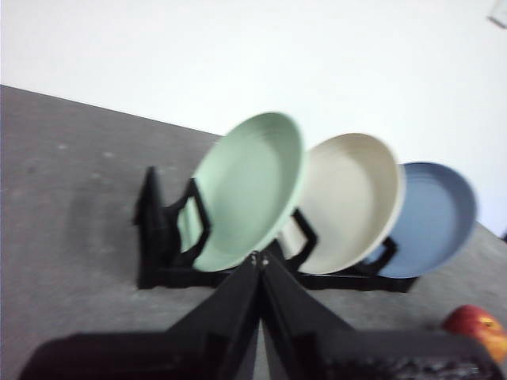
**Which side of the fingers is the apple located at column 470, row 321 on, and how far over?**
Right 25.7 cm

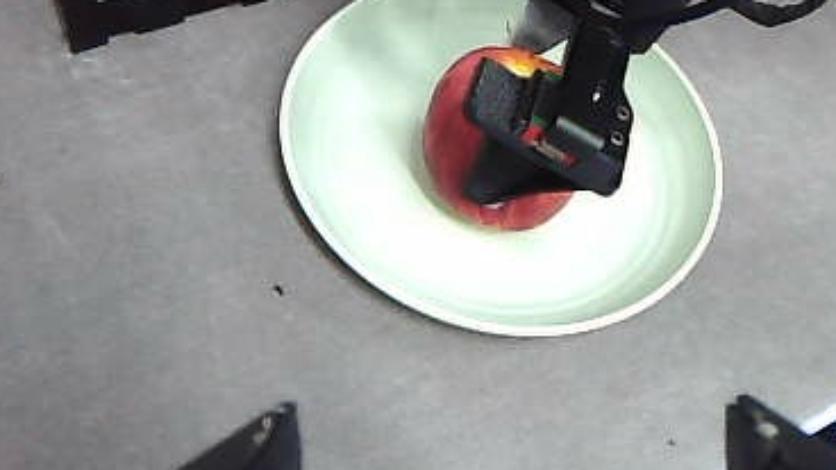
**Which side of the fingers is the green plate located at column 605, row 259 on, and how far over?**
Right 4.0 cm

